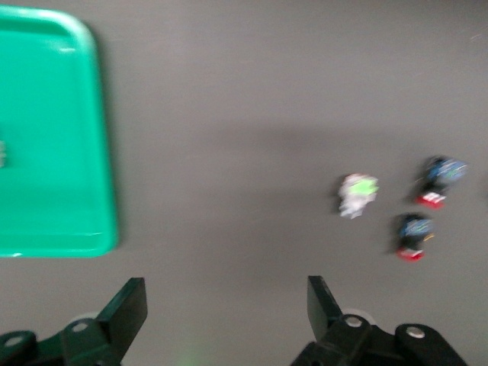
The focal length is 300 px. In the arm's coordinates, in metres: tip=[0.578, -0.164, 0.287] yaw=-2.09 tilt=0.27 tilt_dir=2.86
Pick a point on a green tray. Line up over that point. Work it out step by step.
Green tray: at (56, 194)
Spot straight below the gripper: (225, 161)
Error right in the image ≈ -0.253 m
Error up in the image ≈ -0.041 m
Image right, in the arm's axes = (cos(yaw), sin(yaw)) = (cos(-2.09), sin(-2.09)) = (-0.496, -0.868)
Image up, in the arm's axes = (-sin(yaw), cos(yaw)) = (0.868, -0.496)
Move = error right × image right + error up × image up = -0.253 × (-0.496, -0.868) + (-0.041) × (0.868, -0.496) = (0.090, 0.240) m
Goal = tip + move = (0.578, -0.164) + (0.090, 0.240) = (0.668, 0.076) m
Length of the move = √(0.090² + 0.240²) = 0.256 m
Lined up already (within 0.02 m)? 0.256 ≥ 0.02, so no
